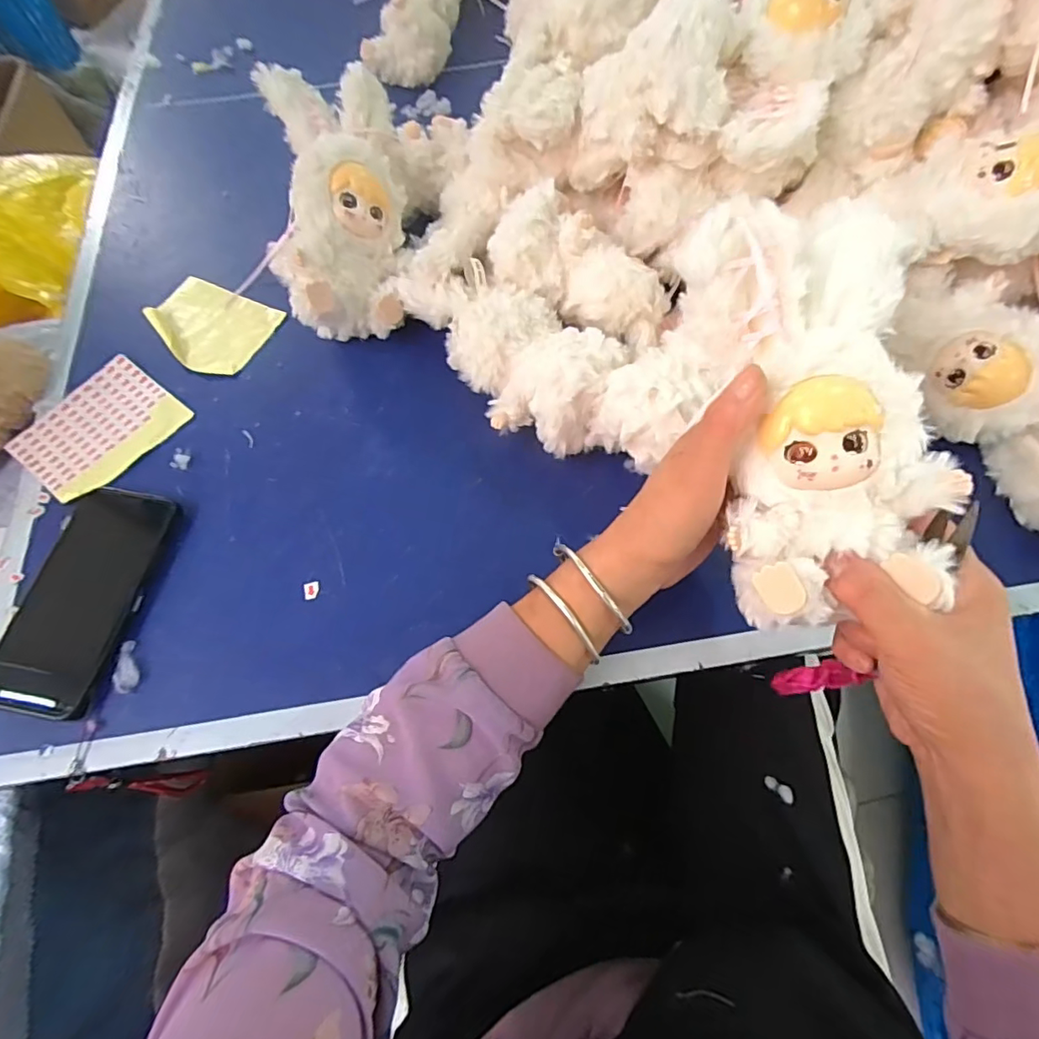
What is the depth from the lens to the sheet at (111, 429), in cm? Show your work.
Edge pixels: (37, 481), (158, 384)
Actual size across the line of sight ≈ 13.4 cm
Apparent size = √((158 - 37)² + (481 - 384)²) = 155 px
Focal length ≈ 550 px
Depth = focal length · actual size / apparent size = 550 · 13.4 / 155 = 47.5 cm
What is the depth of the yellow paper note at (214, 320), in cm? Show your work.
Edge pixels: (145, 308), (258, 352)
Actual size across the line of sight ≈ 11.4 cm
Apparent size = √((258 - 145)² + (352 - 308)²) = 121 px
Depth = focal length · actual size / apparent size = 550 · 11.4 / 121 = 51.8 cm
